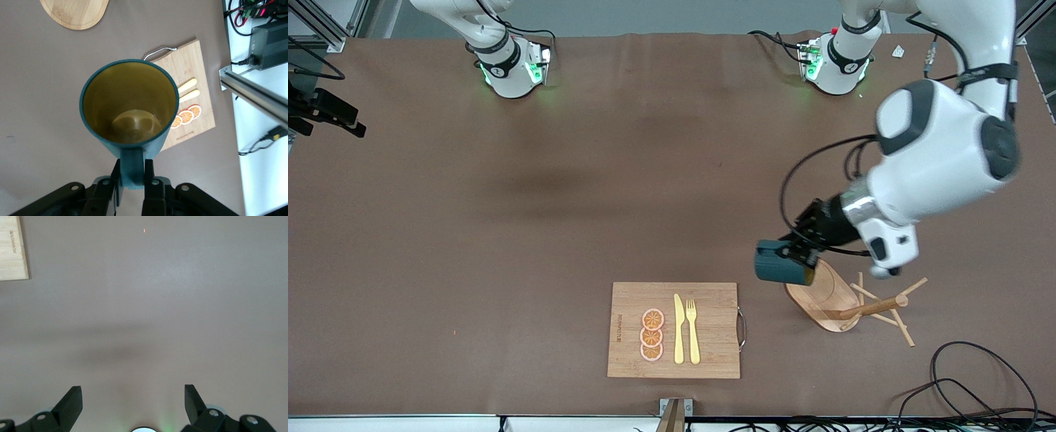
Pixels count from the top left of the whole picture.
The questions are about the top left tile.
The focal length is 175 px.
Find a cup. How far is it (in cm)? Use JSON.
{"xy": [128, 108], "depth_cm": 22.4}
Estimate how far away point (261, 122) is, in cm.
71.8
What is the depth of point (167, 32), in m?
0.450
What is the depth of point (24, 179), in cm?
58.9
